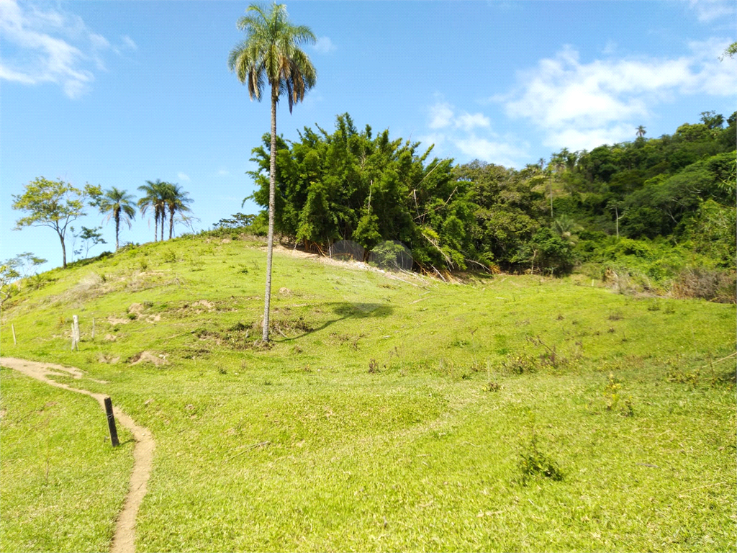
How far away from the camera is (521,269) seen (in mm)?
51688

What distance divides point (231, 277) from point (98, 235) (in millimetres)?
34243

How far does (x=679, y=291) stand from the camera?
795 inches

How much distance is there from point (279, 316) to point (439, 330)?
9.75 meters

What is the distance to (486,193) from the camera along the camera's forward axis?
54125 mm

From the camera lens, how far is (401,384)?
508 inches

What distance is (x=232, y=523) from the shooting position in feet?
19.6

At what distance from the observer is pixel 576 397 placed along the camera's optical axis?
31.6 ft

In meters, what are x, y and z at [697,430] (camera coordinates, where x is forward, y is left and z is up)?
(6.88, -5.95, -2.78)

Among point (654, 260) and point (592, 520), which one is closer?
point (592, 520)

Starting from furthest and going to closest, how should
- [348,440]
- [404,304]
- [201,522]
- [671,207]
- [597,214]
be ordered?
[597,214], [671,207], [404,304], [348,440], [201,522]

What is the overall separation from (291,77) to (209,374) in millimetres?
15318

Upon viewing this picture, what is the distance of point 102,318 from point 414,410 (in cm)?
2156

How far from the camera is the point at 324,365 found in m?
17.1

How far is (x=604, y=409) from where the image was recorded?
8508 mm

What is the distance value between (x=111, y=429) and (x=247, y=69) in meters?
17.2

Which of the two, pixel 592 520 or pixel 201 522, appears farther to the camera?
pixel 201 522

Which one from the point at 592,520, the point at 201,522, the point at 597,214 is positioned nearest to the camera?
the point at 592,520

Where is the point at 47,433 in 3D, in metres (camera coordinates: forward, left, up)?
(11.00, 9.27, -4.55)

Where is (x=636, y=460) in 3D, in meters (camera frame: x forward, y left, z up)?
(6.15, -4.33, -2.97)

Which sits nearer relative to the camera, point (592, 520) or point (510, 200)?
point (592, 520)

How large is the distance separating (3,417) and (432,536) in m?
14.7

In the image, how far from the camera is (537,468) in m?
6.08
